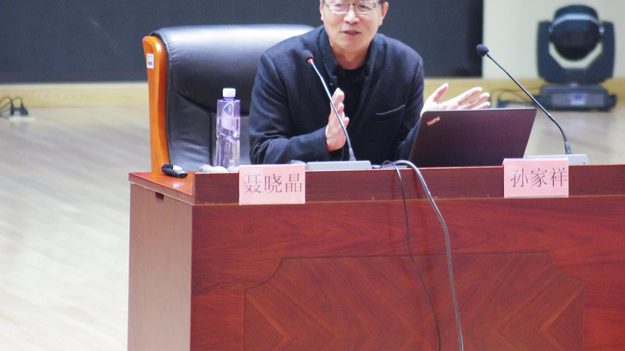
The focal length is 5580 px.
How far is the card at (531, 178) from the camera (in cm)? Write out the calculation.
Edges: (503, 178), (568, 178)
Actual span ≈ 17.0 cm
Span in the image = 568 − 503 = 65 px
Depth = focal length × actual span / span in the image = 5580 × 17.0 / 65 = 1459.4 cm
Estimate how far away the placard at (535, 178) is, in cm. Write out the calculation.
Edges: (504, 178), (568, 178)
Actual span ≈ 16.9 cm
Span in the image = 568 − 504 = 64 px
Depth = focal length × actual span / span in the image = 5580 × 16.9 / 64 = 1473.5 cm
